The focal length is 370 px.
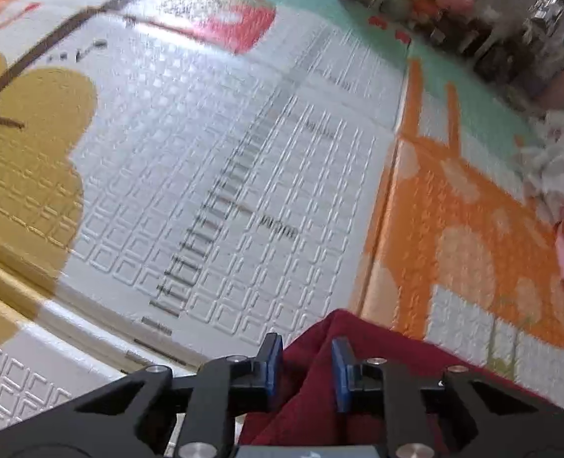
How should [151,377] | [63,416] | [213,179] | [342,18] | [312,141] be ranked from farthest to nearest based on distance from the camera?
1. [342,18]
2. [312,141]
3. [213,179]
4. [151,377]
5. [63,416]

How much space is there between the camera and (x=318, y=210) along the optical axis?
27.6cm

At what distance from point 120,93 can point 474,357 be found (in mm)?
362

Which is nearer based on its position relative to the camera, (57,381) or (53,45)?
(57,381)

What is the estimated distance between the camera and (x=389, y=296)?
0.261 metres

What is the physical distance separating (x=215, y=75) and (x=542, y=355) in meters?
0.417

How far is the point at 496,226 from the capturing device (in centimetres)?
34.9

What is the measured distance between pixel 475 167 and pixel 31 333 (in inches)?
18.21

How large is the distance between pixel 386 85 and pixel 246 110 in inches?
7.99

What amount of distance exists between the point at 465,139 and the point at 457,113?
0.048 meters

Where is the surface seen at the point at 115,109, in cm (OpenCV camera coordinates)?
(-13.1, -9.5, 26.2)

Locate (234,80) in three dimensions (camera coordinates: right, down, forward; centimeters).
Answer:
(-4.4, -13.3, 31.5)

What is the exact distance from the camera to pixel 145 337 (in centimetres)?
19.6

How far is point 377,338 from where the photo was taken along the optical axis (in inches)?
7.26

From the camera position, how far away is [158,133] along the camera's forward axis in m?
0.263

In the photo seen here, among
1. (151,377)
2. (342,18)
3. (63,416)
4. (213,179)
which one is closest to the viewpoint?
(63,416)

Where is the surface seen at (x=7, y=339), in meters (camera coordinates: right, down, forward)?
(-0.161, 0.060, 0.165)

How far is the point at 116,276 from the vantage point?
206mm

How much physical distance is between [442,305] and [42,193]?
310 mm

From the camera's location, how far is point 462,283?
0.294m

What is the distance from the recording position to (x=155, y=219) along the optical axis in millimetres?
231

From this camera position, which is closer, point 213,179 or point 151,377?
point 151,377

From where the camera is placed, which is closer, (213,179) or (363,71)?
(213,179)
